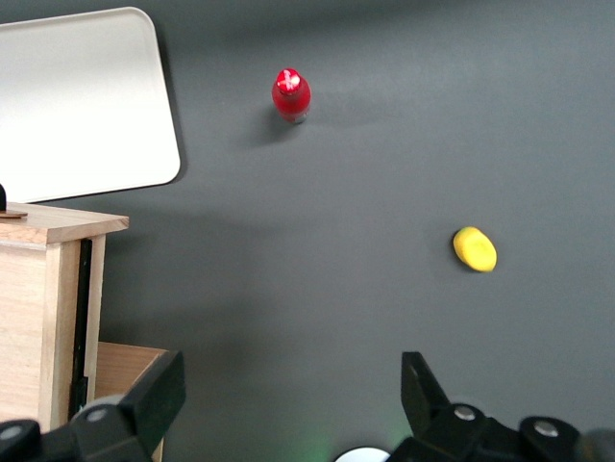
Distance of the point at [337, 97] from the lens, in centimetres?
Close to 60.5 centimetres.
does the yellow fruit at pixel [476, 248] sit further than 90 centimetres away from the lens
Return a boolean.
False
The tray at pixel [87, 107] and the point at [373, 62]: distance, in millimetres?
Somewhere around 468 millimetres.
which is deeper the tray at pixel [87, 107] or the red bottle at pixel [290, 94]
The tray is the more distant one.
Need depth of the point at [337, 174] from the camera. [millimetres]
Looks like 624 millimetres.
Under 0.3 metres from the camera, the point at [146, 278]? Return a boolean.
False
